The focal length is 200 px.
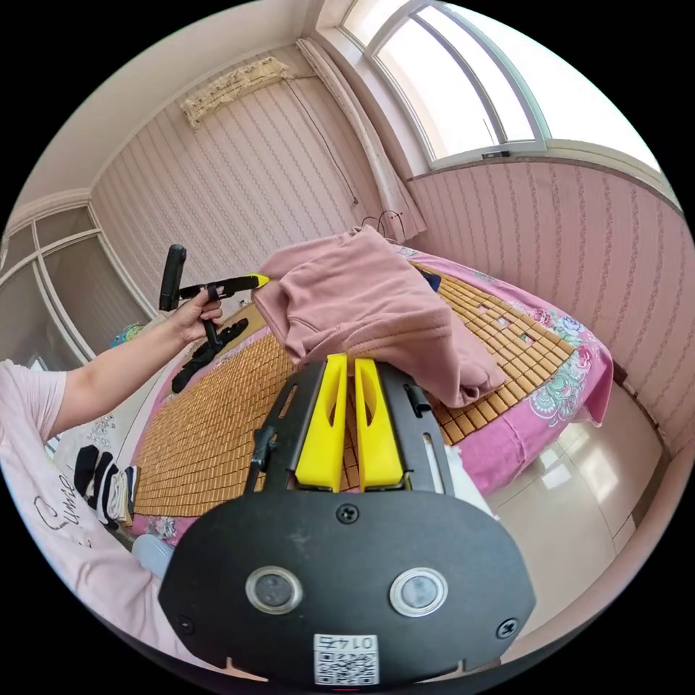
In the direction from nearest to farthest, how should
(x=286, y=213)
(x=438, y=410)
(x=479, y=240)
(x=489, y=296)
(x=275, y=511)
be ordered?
(x=275, y=511)
(x=438, y=410)
(x=489, y=296)
(x=479, y=240)
(x=286, y=213)

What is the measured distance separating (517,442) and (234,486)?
599mm

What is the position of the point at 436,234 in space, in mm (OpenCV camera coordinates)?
(667, -922, 1316)

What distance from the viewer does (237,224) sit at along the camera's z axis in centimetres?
125.8

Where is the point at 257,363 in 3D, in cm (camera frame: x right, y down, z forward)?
(-37.4, 3.1, 77.4)

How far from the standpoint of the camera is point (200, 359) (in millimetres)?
1101

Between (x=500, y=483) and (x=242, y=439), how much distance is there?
60.8 cm

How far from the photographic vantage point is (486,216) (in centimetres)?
81.8

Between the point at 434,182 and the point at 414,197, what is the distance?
280mm

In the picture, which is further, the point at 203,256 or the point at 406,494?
the point at 203,256

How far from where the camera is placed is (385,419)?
7.7 centimetres

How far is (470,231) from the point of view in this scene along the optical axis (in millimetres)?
992

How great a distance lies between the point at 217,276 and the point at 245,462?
161.4cm

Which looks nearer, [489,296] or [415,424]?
[415,424]

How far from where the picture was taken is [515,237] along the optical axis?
0.723 metres

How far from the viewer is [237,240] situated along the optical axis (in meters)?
1.335

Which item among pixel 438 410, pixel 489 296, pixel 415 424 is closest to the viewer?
pixel 415 424

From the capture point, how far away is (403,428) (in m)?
0.073

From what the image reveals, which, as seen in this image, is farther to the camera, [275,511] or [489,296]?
[489,296]

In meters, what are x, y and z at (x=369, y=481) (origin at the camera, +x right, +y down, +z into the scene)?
(0.007, 0.040, 0.058)

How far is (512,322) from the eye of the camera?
38.2 cm

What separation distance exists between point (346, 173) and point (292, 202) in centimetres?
50.0
